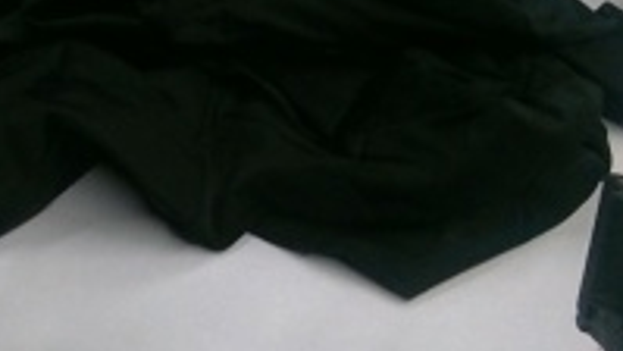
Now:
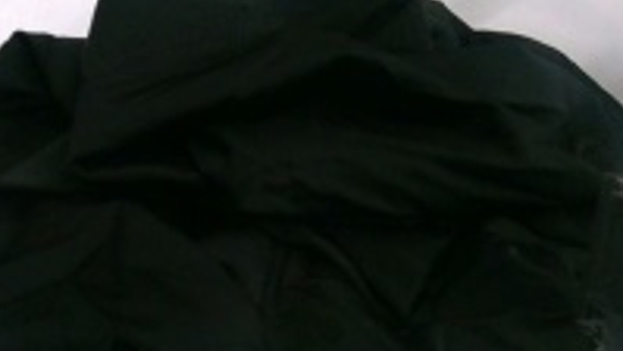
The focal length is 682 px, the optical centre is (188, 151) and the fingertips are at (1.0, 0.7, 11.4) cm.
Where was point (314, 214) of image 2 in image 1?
[243, 44]
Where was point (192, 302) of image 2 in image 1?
[127, 105]
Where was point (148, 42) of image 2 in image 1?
out of view
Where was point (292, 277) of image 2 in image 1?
[226, 107]
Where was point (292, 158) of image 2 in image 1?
out of view
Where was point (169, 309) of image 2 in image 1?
[105, 105]
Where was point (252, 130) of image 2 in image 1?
out of view
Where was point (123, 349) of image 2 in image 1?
[74, 160]
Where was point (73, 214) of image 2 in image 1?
[28, 54]
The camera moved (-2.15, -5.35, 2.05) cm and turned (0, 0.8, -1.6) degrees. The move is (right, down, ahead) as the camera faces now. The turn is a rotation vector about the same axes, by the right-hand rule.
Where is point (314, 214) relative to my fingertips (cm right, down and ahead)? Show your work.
In image 1: (243, 44)
Lens distortion: small
Corrected for the turn = (243, 44) rotated by (0, -0.8, 1.6) degrees = (236, 46)
Disparity in y = 46 - 214 = -168 px
Pixels from centre = 46 - 151 = -105 px
Depth = (focal length · move down - pixels from centre · move ahead) / disparity = (682 · (-5.35) - (-105) · 2.05) / (-168) = (-3648.7 - (-215.25)) / (-168) = -3433.45 / (-168) = 20.4 cm
Right of the camera = (x - centre x) · depth / focal length = (314 - 188) · 20.4 / 682 = 3.8 cm
Down from the camera = (y - centre y) · depth / focal length = (214 - 151) · 20.4 / 682 = 1.9 cm
Offset = (right, down, depth) - fingertips = (3.8, 1.9, 20.4) - (1.0, 0.7, 11.4) = (2.8, 1.2, 9.0) cm
Between the fingers? no
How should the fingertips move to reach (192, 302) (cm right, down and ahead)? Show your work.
In image 1: (127, 105)
Lens distortion: small
Corrected for the turn = (127, 105) rotated by (0, -0.8, 1.6) degrees = (119, 103)
Disparity in y = 103 - 302 = -199 px
Pixels from centre = 103 - 151 = -48 px
Depth = (focal length · move down - pixels from centre · move ahead) / disparity = (682 · (-5.35) - (-48) · 2.05) / (-199) = (-3648.7 - (-98.4)) / (-199) = -3550.3 / (-199) = 17.8 cm
Right of the camera = (x - centre x) · depth / focal length = (192 - 188) · 17.8 / 682 = 0.1 cm
Down from the camera = (y - centre y) · depth / focal length = (302 - 151) · 17.8 / 682 = 3.9 cm
Offset = (right, down, depth) - fingertips = (0.1, 3.9, 17.8) - (1.0, 0.7, 11.4) = (-0.9, 3.2, 6.4) cm
Between the fingers? no
